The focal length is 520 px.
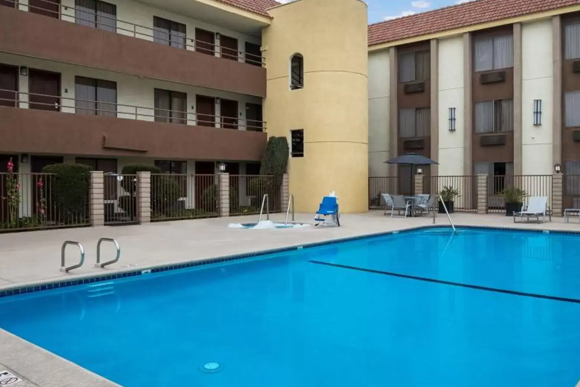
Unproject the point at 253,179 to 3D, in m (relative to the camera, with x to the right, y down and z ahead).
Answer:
(-1.52, -0.66, 23.15)

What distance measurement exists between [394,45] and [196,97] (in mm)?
10804

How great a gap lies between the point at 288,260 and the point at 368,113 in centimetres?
1579

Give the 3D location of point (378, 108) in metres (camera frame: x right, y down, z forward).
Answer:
(4.85, -4.60, 27.95)

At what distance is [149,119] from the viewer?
2166cm

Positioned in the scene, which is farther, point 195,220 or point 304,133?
point 304,133

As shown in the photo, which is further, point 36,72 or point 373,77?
point 373,77

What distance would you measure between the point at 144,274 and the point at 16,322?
2.61m

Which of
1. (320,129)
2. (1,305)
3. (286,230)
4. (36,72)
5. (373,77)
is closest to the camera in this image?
(1,305)

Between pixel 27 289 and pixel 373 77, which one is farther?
pixel 373 77

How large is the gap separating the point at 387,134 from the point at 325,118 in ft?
20.6

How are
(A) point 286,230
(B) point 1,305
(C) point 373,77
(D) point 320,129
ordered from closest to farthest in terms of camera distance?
1. (B) point 1,305
2. (A) point 286,230
3. (D) point 320,129
4. (C) point 373,77

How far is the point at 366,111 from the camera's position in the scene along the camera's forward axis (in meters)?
23.7

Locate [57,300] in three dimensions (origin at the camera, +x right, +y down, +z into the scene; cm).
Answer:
(-329, 152, 775)

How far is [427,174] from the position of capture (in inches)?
990

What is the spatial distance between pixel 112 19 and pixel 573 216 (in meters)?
19.4

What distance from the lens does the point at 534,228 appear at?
15.3 m

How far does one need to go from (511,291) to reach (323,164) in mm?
14687

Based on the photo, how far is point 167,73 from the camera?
20.4 meters

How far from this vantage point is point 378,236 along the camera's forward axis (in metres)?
14.7

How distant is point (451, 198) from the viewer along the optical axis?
2263 cm

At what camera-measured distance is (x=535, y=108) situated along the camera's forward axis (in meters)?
22.5

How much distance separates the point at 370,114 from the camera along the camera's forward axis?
28.2 meters
